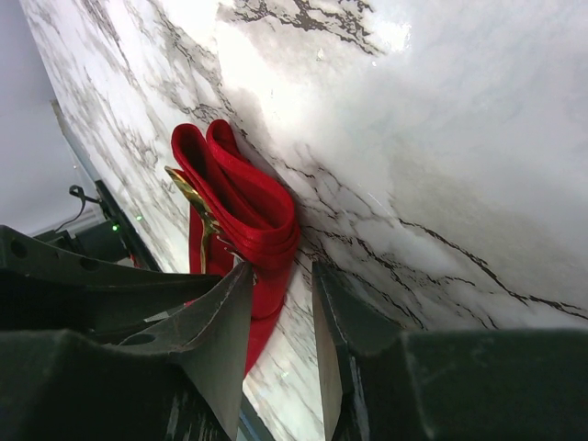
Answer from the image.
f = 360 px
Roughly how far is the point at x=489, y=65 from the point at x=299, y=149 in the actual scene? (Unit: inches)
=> 2.7
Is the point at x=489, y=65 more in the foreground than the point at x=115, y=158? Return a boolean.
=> True
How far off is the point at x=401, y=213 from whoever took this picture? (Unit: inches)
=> 4.1
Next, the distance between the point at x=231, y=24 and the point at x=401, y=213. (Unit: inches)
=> 3.6
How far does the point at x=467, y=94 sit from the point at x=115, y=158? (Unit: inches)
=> 15.7
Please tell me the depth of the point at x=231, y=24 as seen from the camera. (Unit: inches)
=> 5.0
